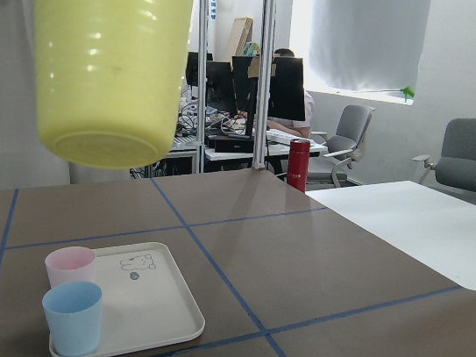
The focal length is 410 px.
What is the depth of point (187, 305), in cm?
66.3
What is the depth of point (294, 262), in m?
0.807
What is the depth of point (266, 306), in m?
0.668
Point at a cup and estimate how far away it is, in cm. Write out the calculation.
Position in the image: (75, 341)
Edge pixels: (72, 282), (72, 356)
Apparent size = 356 - 282 = 74 px
Actual size ~ 9.7 cm
Distance = focal length * actual size / apparent size = 410 * 9.7 / 74 = 53.7 cm
